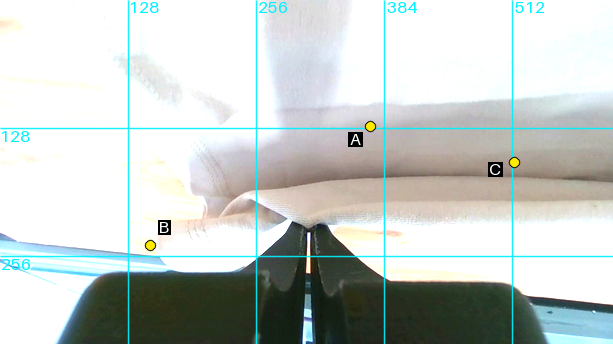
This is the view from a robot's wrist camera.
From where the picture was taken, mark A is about 5in away.
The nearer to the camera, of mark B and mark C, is mark C.
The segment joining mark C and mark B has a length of 11in.
